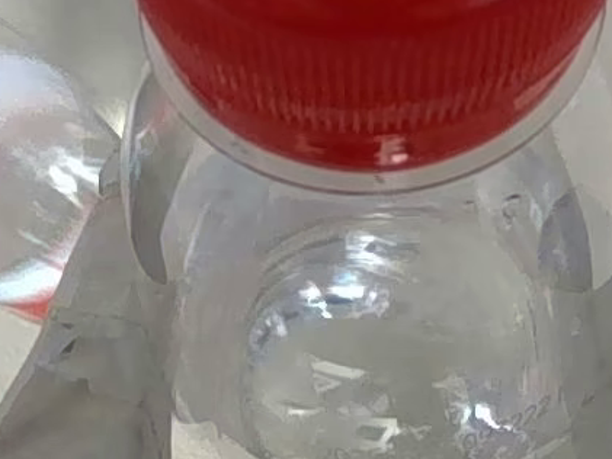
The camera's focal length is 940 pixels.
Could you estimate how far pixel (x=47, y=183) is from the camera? roughly 21.4 centimeters
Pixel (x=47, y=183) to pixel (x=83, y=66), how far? roughly 16.7 centimeters
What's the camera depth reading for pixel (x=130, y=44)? roughly 36.6 centimeters
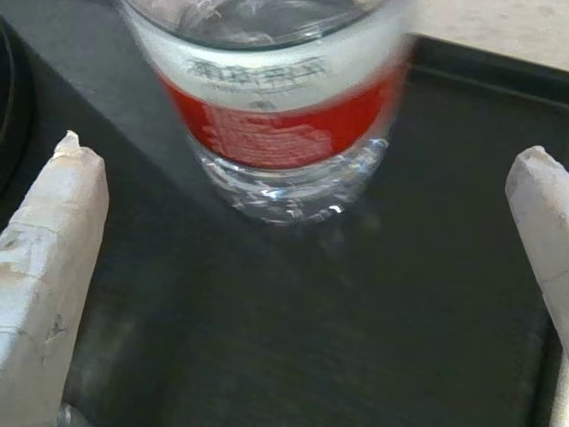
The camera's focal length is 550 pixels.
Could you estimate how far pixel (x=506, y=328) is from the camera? roughly 18.7 centimeters
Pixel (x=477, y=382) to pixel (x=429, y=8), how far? roughly 14.6 centimeters
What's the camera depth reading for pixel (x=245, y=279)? roughly 19.7 centimeters
